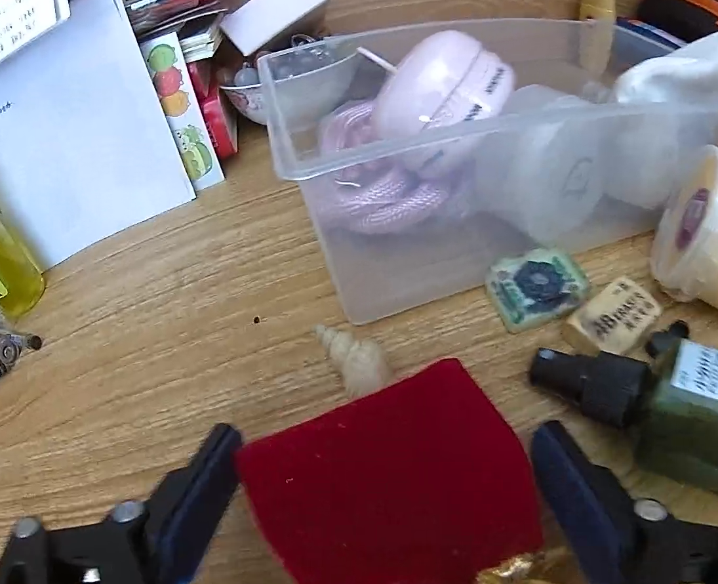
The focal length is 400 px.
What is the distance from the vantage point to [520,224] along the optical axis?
0.138 m

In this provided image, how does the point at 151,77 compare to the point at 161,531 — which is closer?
the point at 161,531

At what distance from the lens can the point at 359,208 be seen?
114 millimetres

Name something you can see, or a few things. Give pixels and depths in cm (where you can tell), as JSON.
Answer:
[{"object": "green bottle", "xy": [716, 420], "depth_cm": 6.8}, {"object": "red pouch", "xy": [388, 486], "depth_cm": 9.0}, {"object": "clear bin", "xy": [388, 289]}, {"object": "desk", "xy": [138, 302], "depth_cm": 18.8}, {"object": "small shell", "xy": [354, 355], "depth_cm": 14.5}]

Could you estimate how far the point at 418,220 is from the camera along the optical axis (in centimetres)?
12.3

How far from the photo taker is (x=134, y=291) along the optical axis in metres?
0.195

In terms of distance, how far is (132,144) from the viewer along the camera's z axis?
0.208 metres

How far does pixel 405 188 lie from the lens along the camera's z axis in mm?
112

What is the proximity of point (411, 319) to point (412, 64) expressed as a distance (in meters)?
0.098

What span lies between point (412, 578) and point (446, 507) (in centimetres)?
2.0

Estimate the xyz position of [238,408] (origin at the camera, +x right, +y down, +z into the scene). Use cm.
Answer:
(-4.5, 4.2, 13.8)

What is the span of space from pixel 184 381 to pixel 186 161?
0.152 metres

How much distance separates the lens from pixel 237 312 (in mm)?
171

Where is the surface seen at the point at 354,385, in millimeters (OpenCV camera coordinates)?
(-2, 32, 137)

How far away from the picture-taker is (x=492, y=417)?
10.0 cm

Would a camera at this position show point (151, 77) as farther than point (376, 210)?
Yes

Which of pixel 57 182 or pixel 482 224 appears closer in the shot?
pixel 482 224

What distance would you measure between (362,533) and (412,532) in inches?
0.47
